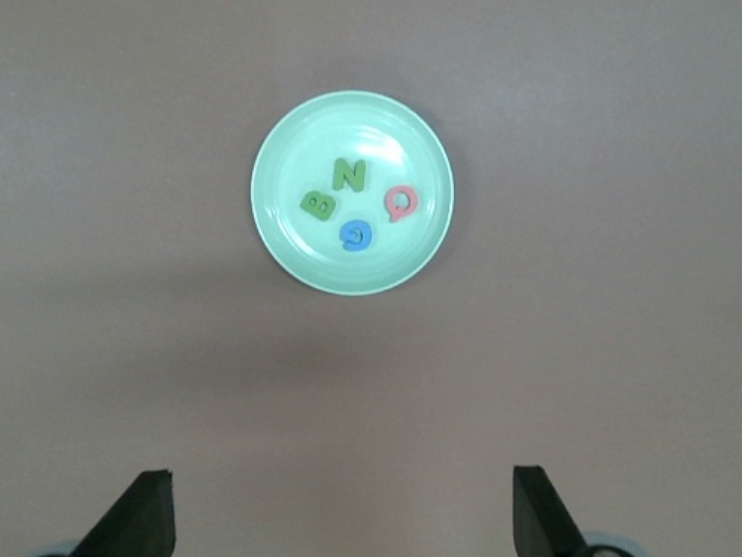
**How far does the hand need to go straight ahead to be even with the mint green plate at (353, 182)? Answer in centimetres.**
around 43.3 cm

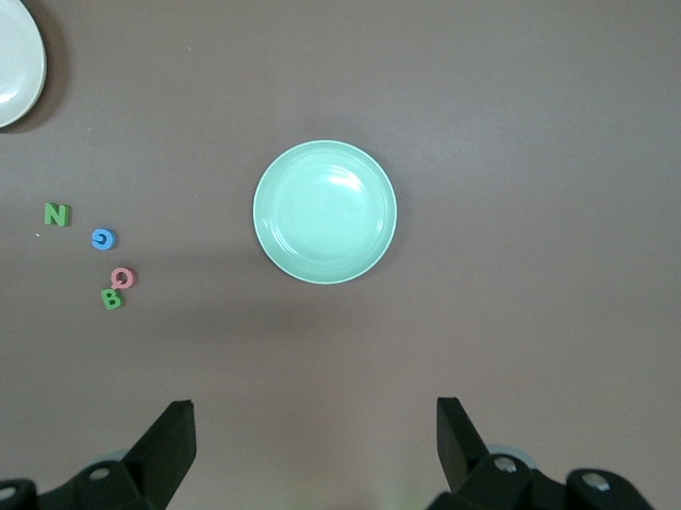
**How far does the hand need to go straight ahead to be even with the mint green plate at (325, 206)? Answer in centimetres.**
around 43.6 cm

